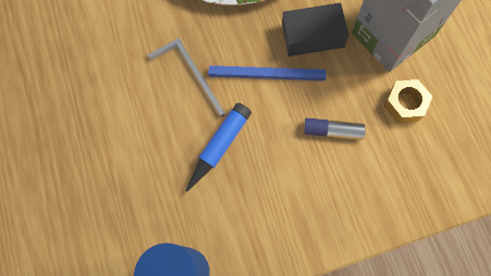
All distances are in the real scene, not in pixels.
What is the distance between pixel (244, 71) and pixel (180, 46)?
6.4 cm

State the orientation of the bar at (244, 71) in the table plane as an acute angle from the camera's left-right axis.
3 deg

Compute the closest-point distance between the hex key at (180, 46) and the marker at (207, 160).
0.4 cm

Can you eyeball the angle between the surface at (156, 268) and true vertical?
90 deg

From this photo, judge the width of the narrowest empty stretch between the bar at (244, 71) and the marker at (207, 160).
2.7 cm

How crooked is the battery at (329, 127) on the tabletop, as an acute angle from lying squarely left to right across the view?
6 deg

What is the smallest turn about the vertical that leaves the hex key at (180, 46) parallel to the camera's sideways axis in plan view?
59 deg

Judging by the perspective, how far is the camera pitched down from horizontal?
75 deg

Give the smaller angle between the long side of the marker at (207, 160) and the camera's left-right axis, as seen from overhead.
56 deg

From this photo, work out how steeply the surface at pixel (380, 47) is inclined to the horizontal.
90 deg

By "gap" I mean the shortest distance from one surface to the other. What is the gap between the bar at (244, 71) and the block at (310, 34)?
1.4 cm

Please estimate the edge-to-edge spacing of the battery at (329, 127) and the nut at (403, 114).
2.6 cm

